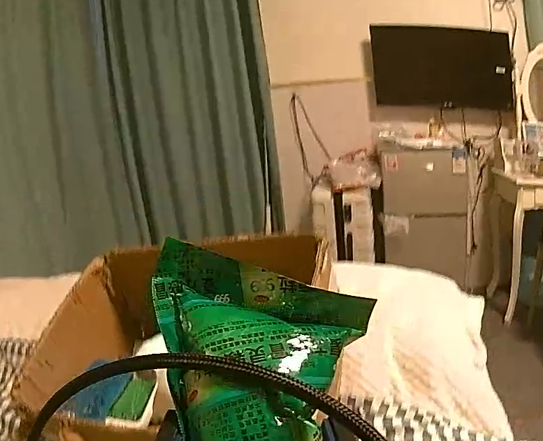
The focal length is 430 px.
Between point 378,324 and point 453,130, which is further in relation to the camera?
point 453,130

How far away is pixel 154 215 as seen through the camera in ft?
7.975

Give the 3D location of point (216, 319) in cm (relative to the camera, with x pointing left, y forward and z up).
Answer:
(1.5, 11.8, -2.7)

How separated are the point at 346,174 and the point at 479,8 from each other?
1153 millimetres

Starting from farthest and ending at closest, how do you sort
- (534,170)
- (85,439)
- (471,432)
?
1. (534,170)
2. (471,432)
3. (85,439)

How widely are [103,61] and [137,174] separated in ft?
2.293

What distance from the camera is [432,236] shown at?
179.8 cm

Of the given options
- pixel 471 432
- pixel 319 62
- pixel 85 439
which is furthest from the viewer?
pixel 319 62

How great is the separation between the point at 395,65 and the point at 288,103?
1.882 ft

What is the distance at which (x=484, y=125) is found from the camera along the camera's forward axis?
75.90 inches

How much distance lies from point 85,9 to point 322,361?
2.557 m

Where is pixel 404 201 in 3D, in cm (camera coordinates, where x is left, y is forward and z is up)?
(-56.2, 178.1, 9.6)

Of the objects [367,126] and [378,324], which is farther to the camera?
[367,126]

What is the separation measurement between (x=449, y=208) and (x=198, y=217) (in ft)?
4.403

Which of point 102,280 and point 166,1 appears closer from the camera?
point 102,280

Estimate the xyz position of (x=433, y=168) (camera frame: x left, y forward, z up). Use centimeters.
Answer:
(-67.8, 173.8, 24.1)

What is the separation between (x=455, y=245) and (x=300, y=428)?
1889mm

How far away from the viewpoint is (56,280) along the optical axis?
851 millimetres

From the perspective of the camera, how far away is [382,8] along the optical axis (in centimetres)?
193.2

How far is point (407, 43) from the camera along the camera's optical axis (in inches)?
74.78

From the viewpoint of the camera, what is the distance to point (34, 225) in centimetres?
161.5

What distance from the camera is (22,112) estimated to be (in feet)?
5.166

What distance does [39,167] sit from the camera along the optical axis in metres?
1.678
